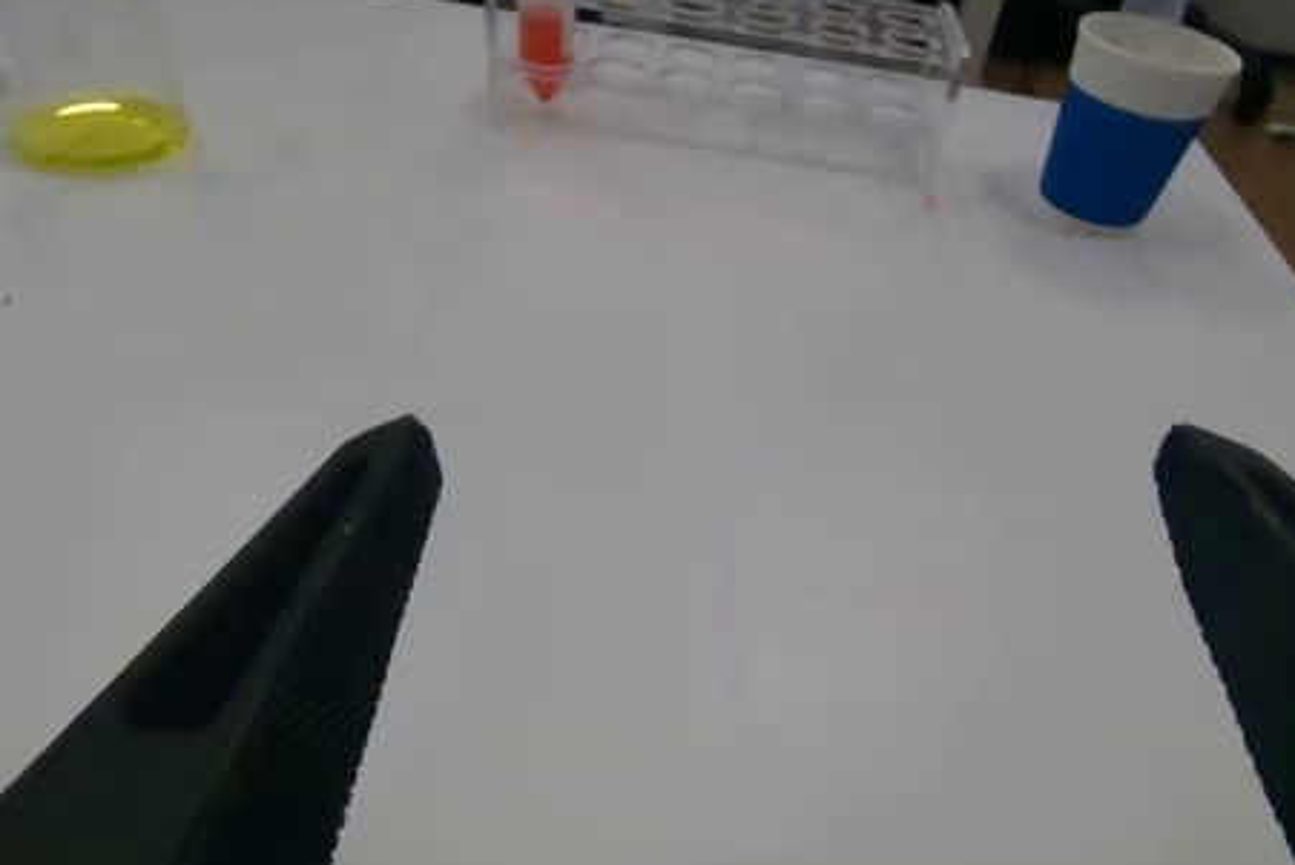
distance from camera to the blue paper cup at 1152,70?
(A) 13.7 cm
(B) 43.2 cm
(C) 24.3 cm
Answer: (B) 43.2 cm
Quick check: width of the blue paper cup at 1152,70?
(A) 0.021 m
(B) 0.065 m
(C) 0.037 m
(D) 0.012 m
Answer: (B) 0.065 m
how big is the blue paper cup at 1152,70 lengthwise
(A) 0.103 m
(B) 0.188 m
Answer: (A) 0.103 m
